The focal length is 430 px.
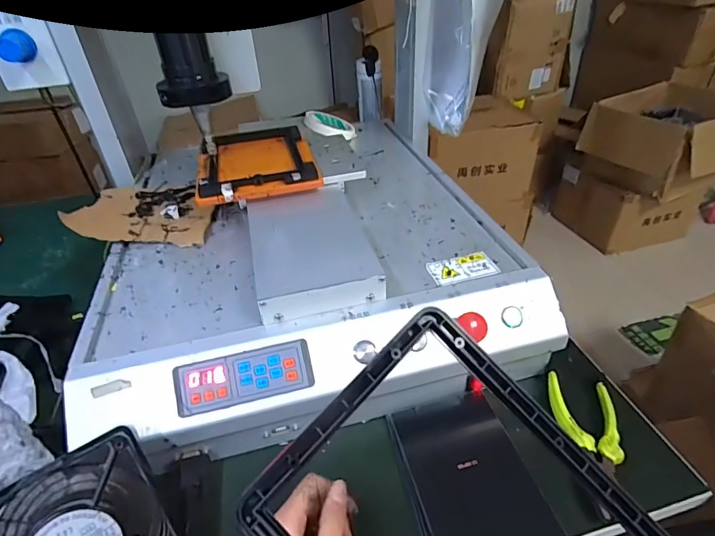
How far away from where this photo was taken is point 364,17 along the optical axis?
5.274 feet

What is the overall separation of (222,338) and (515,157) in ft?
4.956

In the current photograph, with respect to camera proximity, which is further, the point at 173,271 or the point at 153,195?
the point at 153,195

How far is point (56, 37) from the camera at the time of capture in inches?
21.02

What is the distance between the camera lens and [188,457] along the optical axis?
0.397 m

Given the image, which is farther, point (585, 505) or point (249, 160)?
point (249, 160)

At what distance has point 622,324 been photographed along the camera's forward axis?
1.646 metres

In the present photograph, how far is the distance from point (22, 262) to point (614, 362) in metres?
1.657

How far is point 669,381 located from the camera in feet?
3.025

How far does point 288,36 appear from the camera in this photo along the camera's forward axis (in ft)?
6.413

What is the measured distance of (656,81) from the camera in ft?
6.393

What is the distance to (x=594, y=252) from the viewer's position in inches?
78.90

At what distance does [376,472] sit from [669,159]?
1.713m

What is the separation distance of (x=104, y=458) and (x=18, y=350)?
0.295 m

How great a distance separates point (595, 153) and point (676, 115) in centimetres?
36.5

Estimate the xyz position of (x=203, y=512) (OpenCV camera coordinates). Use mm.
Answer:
(-136, 215, 377)

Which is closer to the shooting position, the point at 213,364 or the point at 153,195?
the point at 213,364

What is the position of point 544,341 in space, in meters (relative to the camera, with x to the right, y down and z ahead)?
(0.187, 0.074, 0.428)

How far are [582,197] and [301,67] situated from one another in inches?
57.47

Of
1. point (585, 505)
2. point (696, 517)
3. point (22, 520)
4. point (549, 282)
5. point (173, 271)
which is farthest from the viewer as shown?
point (696, 517)

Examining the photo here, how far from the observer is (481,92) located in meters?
1.833

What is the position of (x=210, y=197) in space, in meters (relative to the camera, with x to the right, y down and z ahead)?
(-0.174, -0.084, 0.509)

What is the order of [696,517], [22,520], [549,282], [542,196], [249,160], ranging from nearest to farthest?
[22,520]
[549,282]
[249,160]
[696,517]
[542,196]
